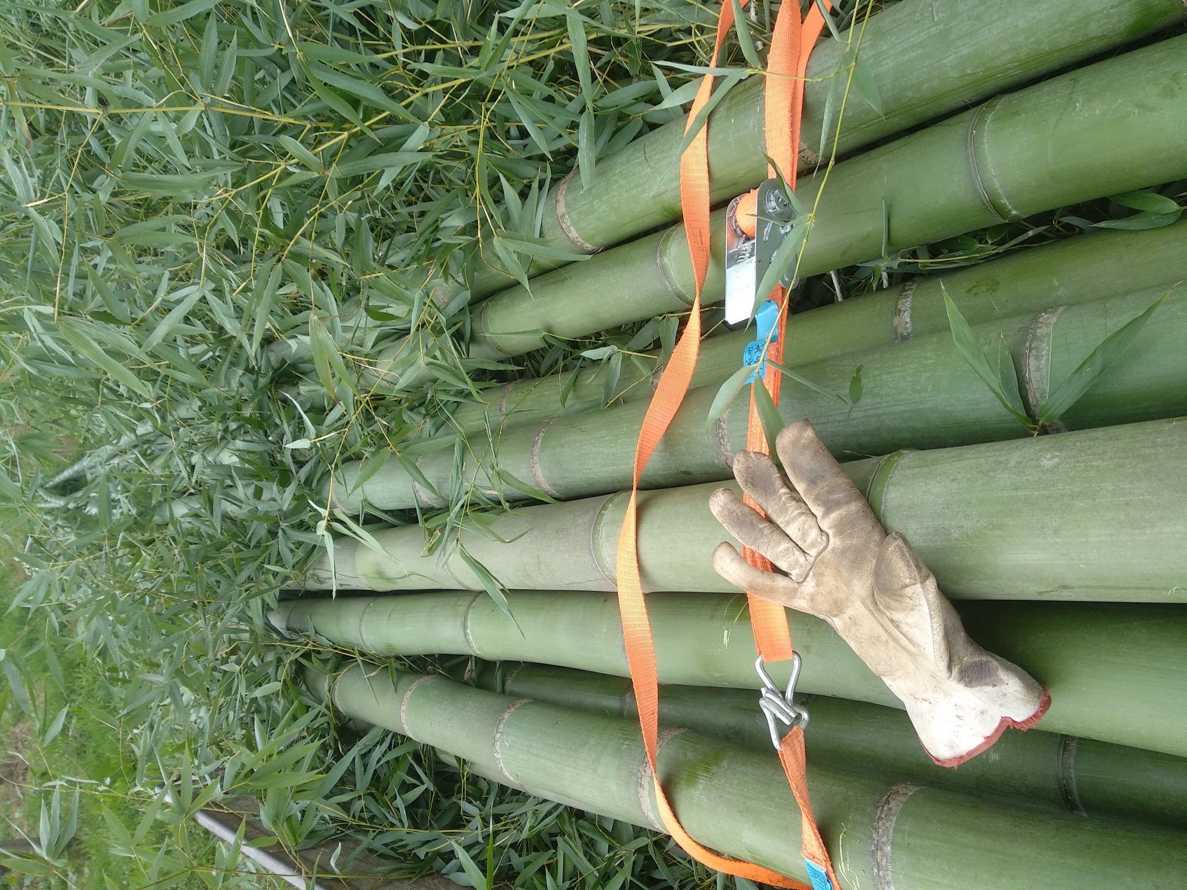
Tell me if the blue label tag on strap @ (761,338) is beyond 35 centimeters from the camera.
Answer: yes
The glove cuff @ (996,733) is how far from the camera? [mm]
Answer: 676 millimeters
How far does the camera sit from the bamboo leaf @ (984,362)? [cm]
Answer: 68.7 centimeters
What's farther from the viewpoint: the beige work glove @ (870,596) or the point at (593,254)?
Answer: the point at (593,254)
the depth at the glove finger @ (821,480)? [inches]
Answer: 28.2 inches
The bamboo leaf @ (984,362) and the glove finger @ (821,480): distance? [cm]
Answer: 13.0 centimeters
